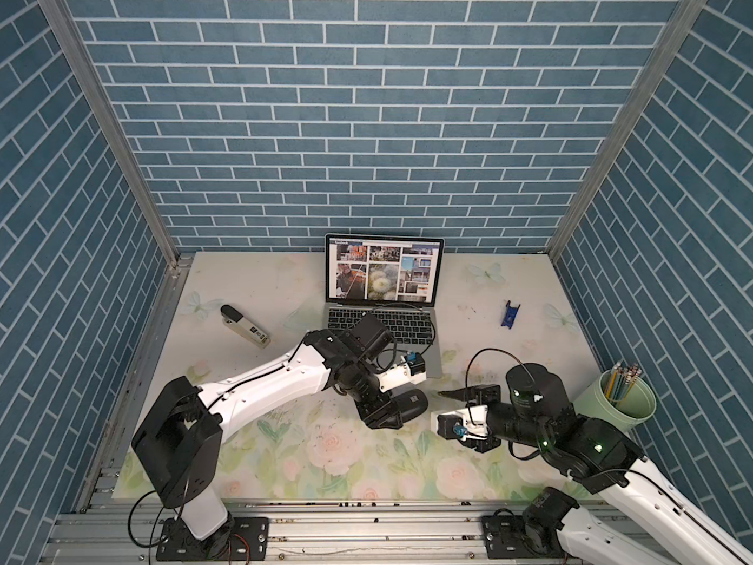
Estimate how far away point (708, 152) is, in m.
0.732
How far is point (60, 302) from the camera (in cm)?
78.4
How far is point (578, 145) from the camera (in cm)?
99.5
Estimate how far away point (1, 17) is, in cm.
64.9
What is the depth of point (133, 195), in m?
1.058
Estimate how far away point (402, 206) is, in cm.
113.0
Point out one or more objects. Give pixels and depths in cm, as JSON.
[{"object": "aluminium base rail", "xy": [304, 534], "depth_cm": 77.0}, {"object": "silver open laptop", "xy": [400, 275], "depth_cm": 104.8}, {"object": "blue plastic clip", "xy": [511, 311], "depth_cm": 108.3}, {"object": "coloured pencils bundle", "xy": [622, 378], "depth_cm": 78.2}, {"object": "grey black handheld remote", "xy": [231, 317], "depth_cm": 102.6}]
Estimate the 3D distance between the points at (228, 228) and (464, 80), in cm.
74.2
